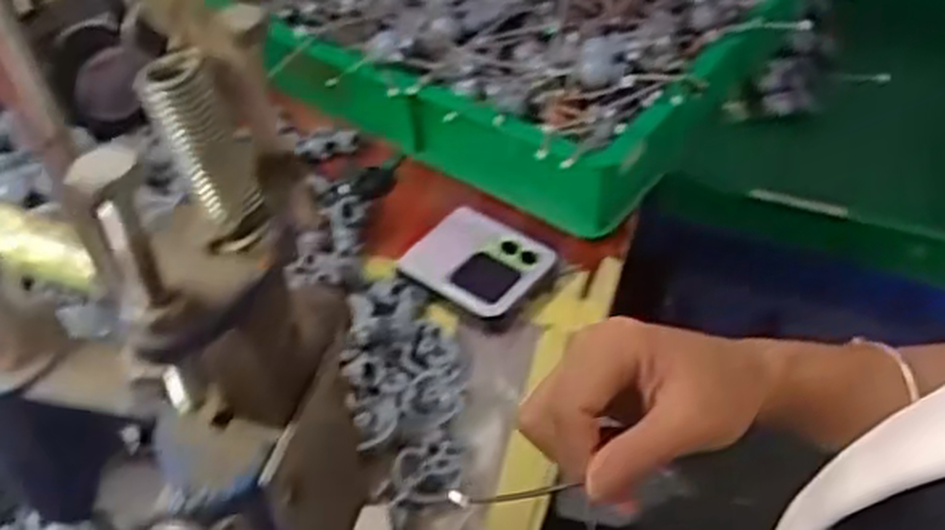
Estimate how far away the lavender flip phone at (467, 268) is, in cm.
64.6
